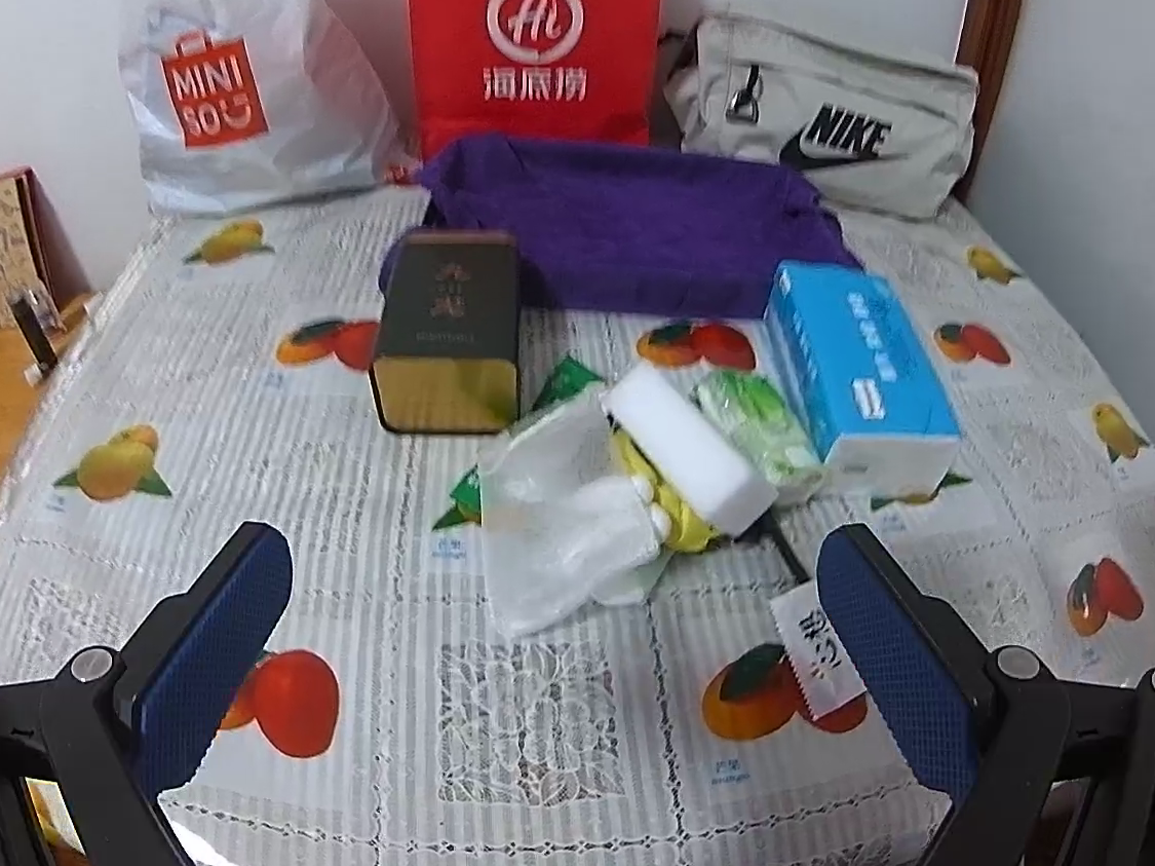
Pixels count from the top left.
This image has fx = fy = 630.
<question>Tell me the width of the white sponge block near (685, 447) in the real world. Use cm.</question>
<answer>3.1 centimeters</answer>
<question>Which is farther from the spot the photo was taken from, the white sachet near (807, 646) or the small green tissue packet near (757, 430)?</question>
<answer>the small green tissue packet</answer>
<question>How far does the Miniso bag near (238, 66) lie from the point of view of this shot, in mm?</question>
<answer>418 millimeters</answer>
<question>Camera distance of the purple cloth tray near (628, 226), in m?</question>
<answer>0.530 meters</answer>
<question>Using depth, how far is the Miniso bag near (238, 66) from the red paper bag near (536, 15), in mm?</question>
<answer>260 millimeters</answer>
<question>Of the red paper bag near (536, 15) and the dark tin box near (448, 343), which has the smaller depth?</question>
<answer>the dark tin box</answer>
